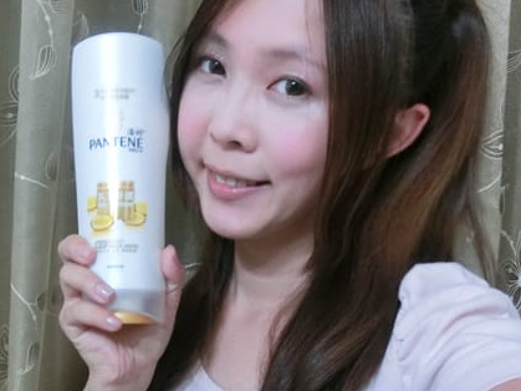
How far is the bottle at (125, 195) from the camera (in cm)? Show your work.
Edge pixels: (116, 32), (129, 323)
Real size ≈ 20.7 cm
Apparent size = √((129 − 116)² + (323 − 32)²) = 291 px
Focal length ≈ 690 px
Distance from the camera = focal length × real size / apparent size = 690 × 20.7 / 291 = 49.1 cm
